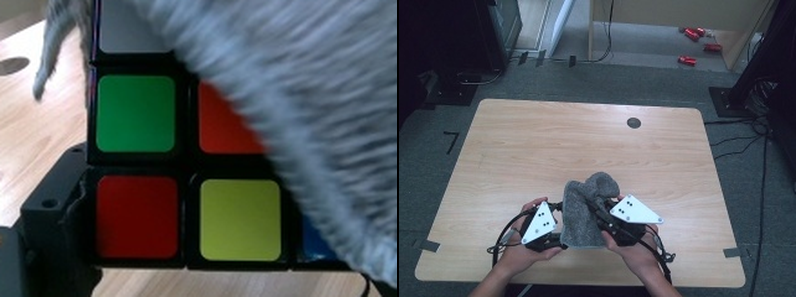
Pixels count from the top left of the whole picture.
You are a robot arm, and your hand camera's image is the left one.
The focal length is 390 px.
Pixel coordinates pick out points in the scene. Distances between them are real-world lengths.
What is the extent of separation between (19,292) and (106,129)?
0.040 m

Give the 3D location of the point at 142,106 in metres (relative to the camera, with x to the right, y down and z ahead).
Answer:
(-0.013, -0.010, 0.089)

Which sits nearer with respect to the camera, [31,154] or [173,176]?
[173,176]

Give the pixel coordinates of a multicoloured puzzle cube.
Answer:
(185, 169)

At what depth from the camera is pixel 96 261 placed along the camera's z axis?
8.9 cm

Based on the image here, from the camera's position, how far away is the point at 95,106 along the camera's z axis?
0.089 m

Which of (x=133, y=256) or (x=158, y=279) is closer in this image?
(x=133, y=256)

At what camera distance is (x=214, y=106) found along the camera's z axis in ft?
0.292

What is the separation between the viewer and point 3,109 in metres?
0.366

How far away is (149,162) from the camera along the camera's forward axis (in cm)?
8.9

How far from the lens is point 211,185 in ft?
0.289

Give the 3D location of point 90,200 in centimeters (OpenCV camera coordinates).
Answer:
(-2.5, 1.2, 8.9)

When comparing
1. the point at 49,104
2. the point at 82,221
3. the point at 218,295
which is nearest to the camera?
the point at 82,221

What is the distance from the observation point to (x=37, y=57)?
0.460 meters

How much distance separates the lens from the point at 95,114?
89 mm

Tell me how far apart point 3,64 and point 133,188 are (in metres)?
0.437

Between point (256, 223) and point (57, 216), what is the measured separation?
0.140 ft
